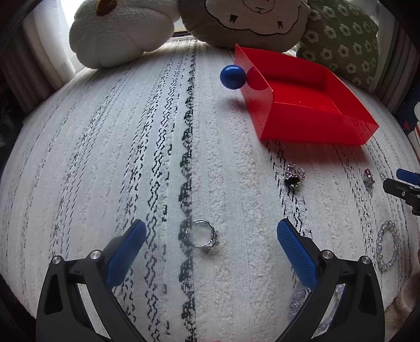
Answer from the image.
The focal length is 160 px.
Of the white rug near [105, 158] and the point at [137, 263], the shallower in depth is the point at [137, 263].
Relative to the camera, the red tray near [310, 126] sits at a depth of 14 cm.
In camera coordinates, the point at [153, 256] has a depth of 11 cm.
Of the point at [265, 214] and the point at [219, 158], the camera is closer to the point at [265, 214].
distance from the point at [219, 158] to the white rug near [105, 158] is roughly 13 cm
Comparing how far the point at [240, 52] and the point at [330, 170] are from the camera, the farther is the point at [240, 52].
